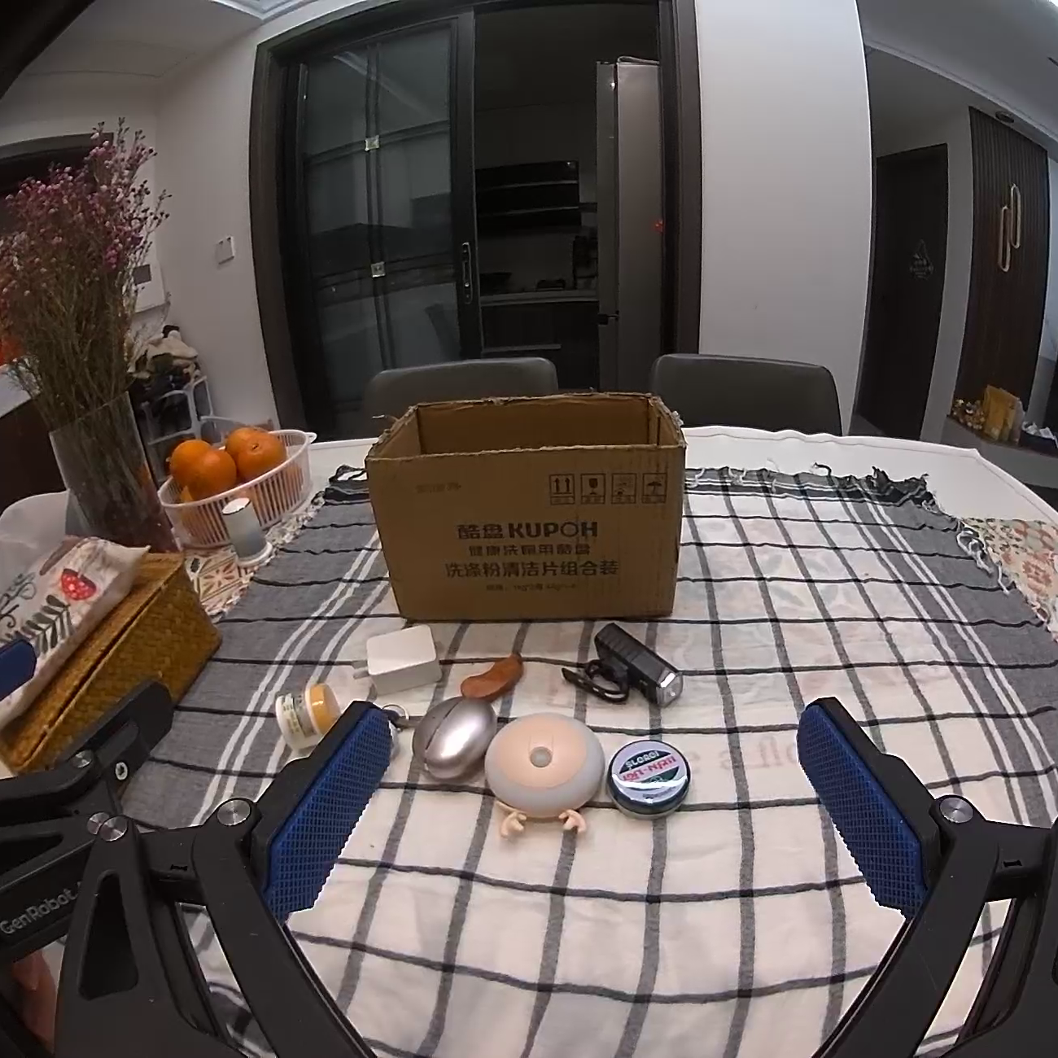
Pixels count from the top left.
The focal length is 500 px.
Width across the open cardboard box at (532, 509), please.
22.8 cm

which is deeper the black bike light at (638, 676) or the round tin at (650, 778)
The black bike light

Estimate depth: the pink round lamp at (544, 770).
26.2 cm

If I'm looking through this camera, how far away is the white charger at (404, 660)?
34.7 cm

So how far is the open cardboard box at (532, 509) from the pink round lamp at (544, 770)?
17.8 cm

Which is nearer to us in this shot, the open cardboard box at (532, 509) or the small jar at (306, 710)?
The small jar

